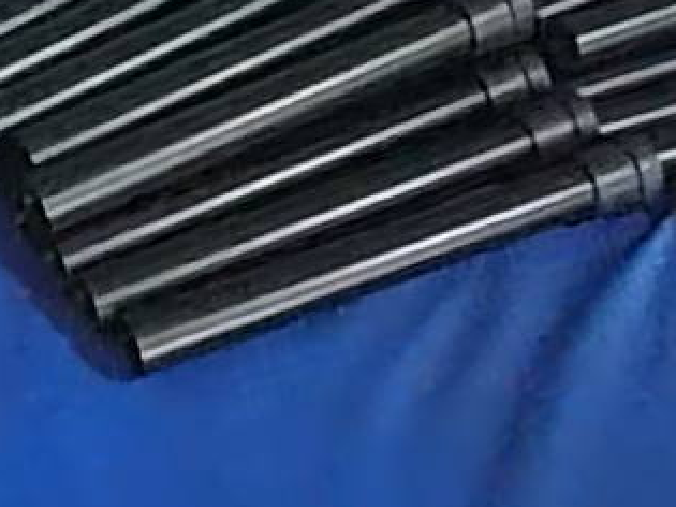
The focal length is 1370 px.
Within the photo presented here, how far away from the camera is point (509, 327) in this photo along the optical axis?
1.813ft

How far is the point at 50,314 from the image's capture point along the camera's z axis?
0.536 metres

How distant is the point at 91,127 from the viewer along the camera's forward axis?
0.557 meters

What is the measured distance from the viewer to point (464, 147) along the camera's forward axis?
23.45 inches

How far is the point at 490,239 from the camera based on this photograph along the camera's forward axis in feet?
1.884

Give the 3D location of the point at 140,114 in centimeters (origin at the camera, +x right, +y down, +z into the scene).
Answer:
(-8.2, -5.7, 56.3)

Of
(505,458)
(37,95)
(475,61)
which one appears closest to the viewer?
(505,458)

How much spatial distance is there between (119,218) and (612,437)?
0.691 ft

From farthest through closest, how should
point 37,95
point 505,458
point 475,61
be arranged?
point 475,61 → point 37,95 → point 505,458

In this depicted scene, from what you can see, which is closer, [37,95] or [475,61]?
[37,95]

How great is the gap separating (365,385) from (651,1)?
0.851 feet

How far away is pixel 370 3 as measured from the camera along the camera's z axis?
62.0cm

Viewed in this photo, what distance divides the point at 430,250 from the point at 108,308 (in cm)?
13.5

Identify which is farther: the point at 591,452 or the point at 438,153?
the point at 438,153

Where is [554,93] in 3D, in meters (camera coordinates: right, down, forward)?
(0.101, -0.074, 0.633)

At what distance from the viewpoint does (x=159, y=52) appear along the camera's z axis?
1.931 ft

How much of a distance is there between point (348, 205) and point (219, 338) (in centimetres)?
8.1

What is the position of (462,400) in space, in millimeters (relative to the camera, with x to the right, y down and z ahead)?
(48, 56, 529)

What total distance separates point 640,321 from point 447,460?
0.111 meters

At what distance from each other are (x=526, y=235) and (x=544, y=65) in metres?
0.101

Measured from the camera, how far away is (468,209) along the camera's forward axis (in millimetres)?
578

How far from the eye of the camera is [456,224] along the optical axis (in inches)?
22.58

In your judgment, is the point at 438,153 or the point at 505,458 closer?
the point at 505,458
